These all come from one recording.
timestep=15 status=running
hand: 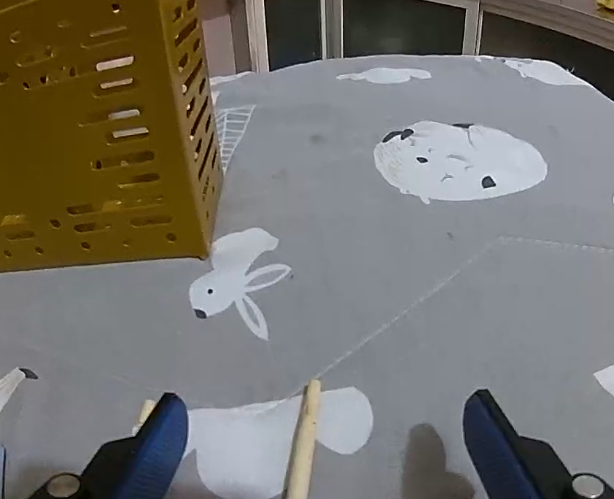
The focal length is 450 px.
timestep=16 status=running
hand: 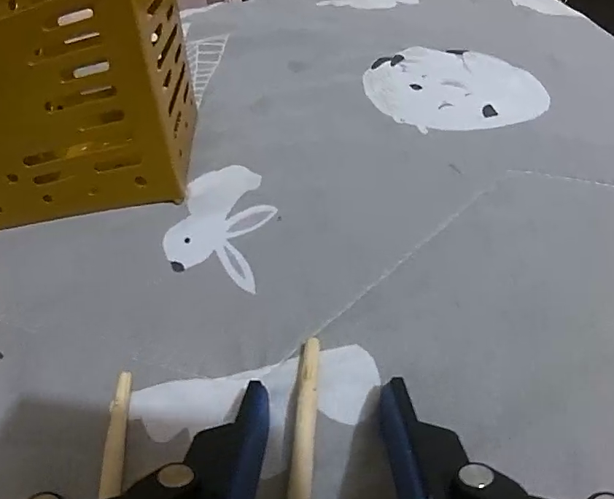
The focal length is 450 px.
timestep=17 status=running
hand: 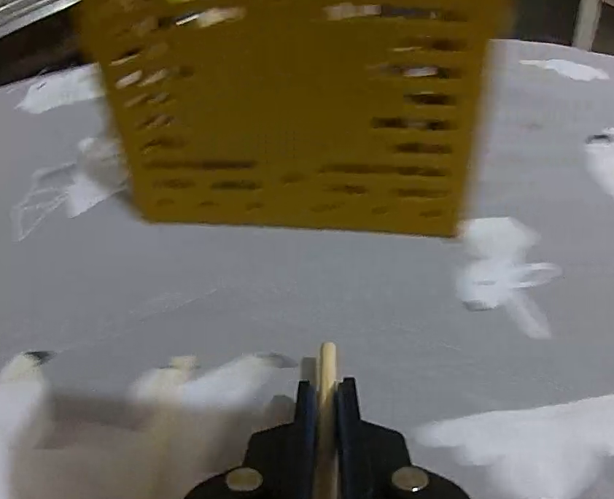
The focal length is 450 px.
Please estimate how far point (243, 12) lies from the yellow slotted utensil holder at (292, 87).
I'd say 0.033 m.
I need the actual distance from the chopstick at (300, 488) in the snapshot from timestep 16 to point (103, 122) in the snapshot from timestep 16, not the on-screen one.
roughly 0.140 m
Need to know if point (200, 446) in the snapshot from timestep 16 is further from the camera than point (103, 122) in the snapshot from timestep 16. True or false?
false
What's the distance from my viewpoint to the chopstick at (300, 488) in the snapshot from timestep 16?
0.105 m, roughly.
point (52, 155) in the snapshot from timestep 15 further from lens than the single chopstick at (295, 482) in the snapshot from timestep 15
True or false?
true
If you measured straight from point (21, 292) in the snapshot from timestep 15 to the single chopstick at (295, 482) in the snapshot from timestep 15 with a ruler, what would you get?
approx 0.165 m
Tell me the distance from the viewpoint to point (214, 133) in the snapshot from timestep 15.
0.233 m or so.
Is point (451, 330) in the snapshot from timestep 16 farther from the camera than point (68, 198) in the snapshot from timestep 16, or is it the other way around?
Point (68, 198) in the snapshot from timestep 16.
